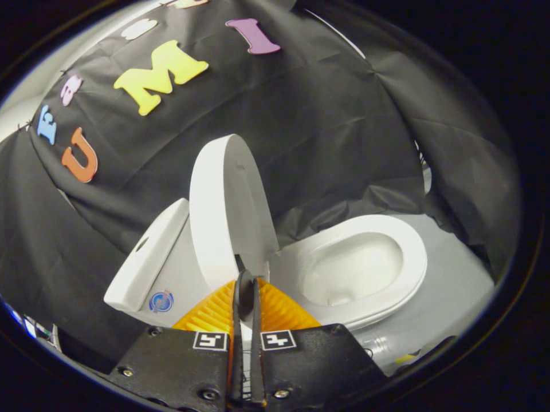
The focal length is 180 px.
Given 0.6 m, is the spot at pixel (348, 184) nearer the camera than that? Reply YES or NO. NO
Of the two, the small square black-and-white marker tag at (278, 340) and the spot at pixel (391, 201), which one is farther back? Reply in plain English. Ranking the small square black-and-white marker tag at (278, 340) and the spot at pixel (391, 201) by depth, the farther comes out as the spot at pixel (391, 201).
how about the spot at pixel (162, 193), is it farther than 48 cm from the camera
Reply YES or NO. YES
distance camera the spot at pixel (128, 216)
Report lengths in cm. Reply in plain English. From the viewpoint of this photo, the spot at pixel (128, 216) is 88.6 cm away.
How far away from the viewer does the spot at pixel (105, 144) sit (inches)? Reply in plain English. The z-distance from the camera to the spot at pixel (105, 144) is 24.1 in.
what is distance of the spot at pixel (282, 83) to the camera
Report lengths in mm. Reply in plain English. The distance between the lens and the spot at pixel (282, 83) is 678 mm.
